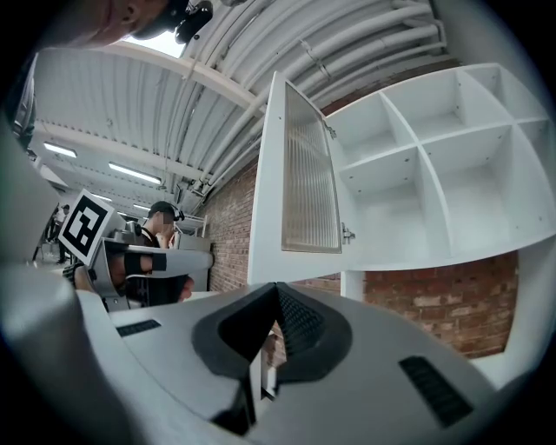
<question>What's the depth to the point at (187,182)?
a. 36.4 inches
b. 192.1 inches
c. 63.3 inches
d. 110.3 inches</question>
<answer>d</answer>
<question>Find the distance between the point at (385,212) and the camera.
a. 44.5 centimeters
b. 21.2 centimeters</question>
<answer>a</answer>
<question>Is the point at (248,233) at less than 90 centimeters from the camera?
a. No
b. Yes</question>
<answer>a</answer>
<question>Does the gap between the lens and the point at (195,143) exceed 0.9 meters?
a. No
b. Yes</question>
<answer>b</answer>
